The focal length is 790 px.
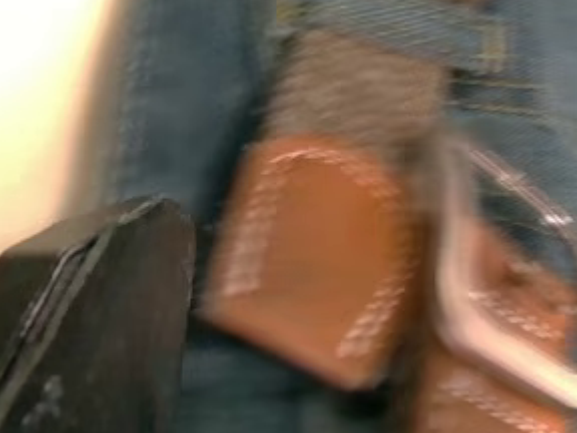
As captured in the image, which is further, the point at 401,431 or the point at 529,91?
the point at 529,91

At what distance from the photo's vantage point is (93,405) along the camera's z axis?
0.073 m

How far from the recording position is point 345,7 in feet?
0.503

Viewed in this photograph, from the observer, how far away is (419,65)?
154mm

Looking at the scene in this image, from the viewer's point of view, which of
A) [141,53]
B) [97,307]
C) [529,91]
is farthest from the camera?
[529,91]

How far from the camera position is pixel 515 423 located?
0.376 feet

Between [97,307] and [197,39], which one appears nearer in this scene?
[97,307]

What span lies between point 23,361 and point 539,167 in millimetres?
133

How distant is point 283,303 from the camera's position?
4.64 inches

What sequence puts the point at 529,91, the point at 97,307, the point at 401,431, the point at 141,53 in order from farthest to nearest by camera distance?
the point at 529,91, the point at 141,53, the point at 401,431, the point at 97,307

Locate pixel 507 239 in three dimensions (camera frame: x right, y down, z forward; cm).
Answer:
(4.2, 0.5, 14.9)

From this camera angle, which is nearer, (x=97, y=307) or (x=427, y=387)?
(x=97, y=307)

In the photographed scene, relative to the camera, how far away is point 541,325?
12.5cm

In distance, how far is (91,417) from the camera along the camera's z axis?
0.237ft

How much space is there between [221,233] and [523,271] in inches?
1.97

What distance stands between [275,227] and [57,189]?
34 mm

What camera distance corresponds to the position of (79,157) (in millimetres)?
132

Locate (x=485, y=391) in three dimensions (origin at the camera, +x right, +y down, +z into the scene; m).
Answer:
(0.029, 0.026, 0.115)

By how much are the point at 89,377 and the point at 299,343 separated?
48mm

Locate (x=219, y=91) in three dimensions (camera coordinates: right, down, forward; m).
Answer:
(-0.012, -0.022, 0.140)

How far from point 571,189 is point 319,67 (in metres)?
0.069

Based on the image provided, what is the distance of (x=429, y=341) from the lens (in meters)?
0.118
